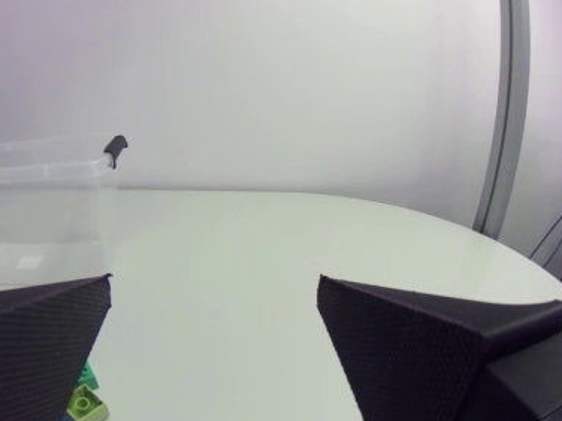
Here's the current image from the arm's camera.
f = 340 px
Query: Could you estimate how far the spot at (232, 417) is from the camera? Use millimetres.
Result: 256mm
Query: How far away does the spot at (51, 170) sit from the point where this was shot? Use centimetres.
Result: 30.2cm
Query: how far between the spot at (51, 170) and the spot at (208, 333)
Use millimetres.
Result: 250mm
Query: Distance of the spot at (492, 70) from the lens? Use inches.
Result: 29.8in
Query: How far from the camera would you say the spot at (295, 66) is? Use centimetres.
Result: 69.8cm
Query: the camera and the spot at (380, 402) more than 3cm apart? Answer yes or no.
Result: yes
